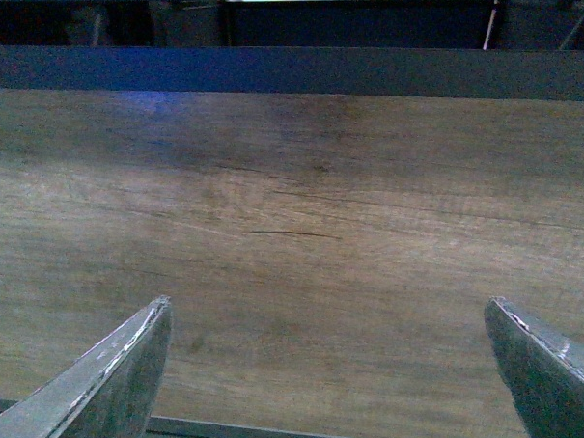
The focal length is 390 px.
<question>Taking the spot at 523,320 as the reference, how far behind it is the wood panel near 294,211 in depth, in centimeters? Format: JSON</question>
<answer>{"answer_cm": 24.8}</answer>
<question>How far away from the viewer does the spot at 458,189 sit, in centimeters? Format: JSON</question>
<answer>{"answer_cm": 30.4}</answer>
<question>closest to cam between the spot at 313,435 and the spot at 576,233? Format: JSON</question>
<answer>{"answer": "spot at 576,233"}</answer>
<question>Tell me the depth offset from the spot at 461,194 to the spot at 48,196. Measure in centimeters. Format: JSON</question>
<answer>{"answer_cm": 5.4}</answer>
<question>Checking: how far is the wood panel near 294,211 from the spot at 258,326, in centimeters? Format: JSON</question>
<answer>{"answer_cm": 14.8}</answer>
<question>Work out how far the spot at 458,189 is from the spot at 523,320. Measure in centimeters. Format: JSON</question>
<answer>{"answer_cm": 23.6}</answer>
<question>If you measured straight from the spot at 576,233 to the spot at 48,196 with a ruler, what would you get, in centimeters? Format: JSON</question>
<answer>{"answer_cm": 46.3}</answer>
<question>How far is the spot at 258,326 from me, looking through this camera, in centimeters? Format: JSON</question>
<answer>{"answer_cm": 41.0}</answer>
